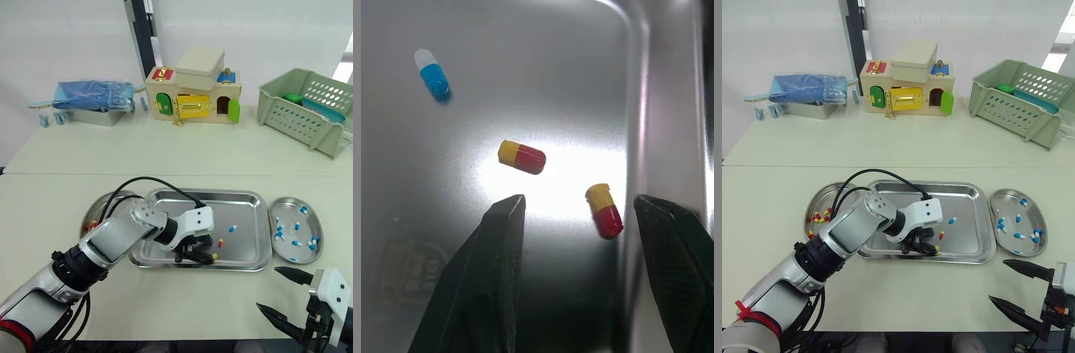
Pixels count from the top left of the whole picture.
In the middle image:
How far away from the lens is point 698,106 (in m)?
0.098

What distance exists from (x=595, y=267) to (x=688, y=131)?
5.8cm

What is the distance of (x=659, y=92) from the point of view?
11.5 cm

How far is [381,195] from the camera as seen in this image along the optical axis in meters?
0.105

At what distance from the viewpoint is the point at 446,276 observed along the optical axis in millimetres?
67

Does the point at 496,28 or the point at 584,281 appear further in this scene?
the point at 496,28

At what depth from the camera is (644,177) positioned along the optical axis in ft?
0.360

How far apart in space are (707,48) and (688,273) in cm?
8.4

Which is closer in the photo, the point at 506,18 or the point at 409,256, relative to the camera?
the point at 409,256

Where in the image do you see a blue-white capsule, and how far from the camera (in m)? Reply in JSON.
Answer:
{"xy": [432, 73], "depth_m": 0.112}

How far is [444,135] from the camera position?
0.367 feet

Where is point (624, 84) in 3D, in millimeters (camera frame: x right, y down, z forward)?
(37, -39, 122)

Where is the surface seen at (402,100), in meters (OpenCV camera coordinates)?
(-0.052, -0.029, 0.114)

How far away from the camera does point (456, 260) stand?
0.072 metres

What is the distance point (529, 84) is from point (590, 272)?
77mm

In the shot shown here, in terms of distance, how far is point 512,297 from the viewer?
3.15 inches

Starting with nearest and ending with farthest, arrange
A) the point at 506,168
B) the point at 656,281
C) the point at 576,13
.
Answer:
the point at 656,281 → the point at 506,168 → the point at 576,13

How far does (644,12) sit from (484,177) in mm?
104
